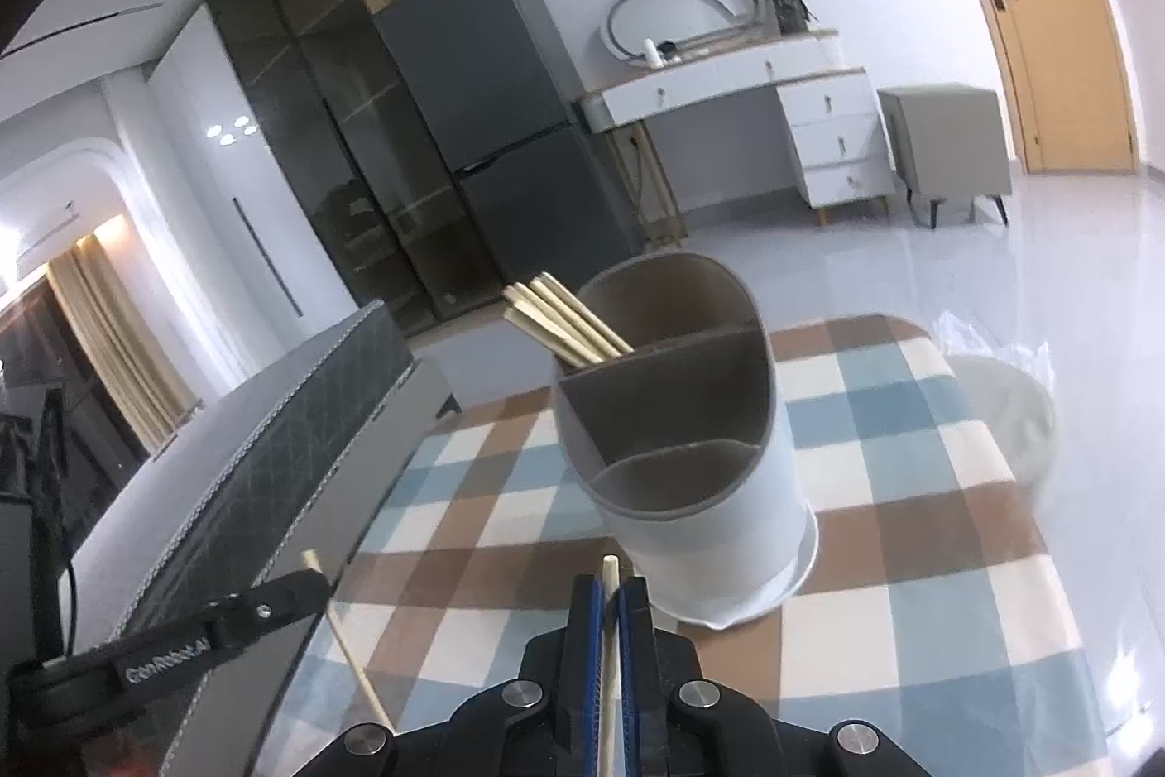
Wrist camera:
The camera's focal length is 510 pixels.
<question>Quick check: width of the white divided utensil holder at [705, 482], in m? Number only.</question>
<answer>0.102</answer>
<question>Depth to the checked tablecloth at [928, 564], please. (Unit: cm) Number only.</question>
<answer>24.5</answer>
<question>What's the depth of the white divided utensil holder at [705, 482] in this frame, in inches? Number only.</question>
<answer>8.8</answer>
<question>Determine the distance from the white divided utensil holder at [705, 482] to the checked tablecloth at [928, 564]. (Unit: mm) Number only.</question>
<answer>149</answer>
